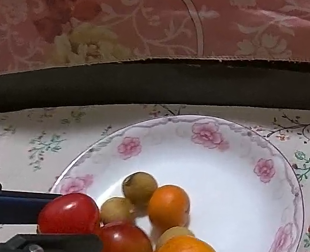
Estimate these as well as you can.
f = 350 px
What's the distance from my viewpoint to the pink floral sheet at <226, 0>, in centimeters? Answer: The depth is 27 centimeters.
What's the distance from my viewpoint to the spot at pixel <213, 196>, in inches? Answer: Depth: 10 inches.
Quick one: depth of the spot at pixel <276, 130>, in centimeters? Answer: It's roughly 29 centimeters from the lens.
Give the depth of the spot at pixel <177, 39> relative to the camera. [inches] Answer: Estimated at 12 inches.
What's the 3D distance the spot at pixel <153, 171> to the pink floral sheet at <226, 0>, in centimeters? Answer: ~15 centimeters
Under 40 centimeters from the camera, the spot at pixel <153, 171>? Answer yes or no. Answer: Yes
